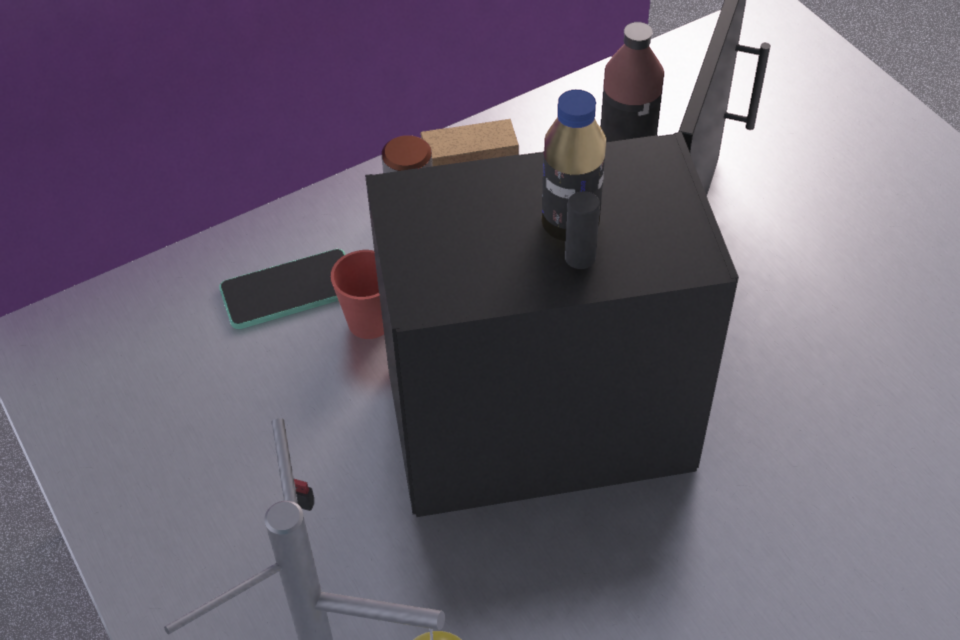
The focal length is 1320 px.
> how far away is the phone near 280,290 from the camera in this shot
Maybe 1.42 metres.
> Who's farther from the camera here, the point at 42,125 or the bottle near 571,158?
The point at 42,125.
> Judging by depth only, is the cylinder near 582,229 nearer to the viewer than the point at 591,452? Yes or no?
yes
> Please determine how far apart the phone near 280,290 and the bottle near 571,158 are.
About 0.51 metres, straight-line.
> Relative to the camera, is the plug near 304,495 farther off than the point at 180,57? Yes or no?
no
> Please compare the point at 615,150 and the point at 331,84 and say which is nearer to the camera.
The closer one is the point at 615,150.
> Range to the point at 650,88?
Around 1.43 metres.
